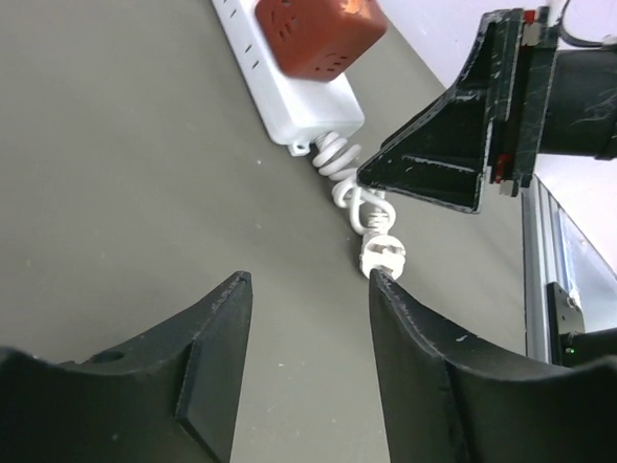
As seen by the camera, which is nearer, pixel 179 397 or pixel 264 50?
pixel 179 397

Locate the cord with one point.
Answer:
(348, 184)

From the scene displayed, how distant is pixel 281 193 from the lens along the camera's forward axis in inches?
10.60

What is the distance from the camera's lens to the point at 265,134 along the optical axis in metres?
0.281

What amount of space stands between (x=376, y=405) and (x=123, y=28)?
0.273m

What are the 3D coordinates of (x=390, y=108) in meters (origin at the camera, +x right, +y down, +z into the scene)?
(0.083, -0.125, 0.413)

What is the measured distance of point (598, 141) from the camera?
0.689ft

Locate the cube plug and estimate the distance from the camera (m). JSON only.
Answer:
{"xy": [316, 22], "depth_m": 0.240}

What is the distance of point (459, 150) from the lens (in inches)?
9.06

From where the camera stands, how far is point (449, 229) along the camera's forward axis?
40.1 centimetres

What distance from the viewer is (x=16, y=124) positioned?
0.585 feet

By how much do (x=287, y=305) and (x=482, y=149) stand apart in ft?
0.454

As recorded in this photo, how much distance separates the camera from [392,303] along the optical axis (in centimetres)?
10.8

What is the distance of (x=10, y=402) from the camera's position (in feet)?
0.120

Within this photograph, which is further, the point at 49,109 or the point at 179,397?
the point at 49,109

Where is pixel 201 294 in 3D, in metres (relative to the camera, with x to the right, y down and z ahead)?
(-0.054, 0.032, 0.207)

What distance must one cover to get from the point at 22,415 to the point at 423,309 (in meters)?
0.087

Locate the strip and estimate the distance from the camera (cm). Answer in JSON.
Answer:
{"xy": [281, 91], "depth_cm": 27.1}

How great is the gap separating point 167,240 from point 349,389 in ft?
0.451

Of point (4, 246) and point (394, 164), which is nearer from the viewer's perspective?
point (4, 246)
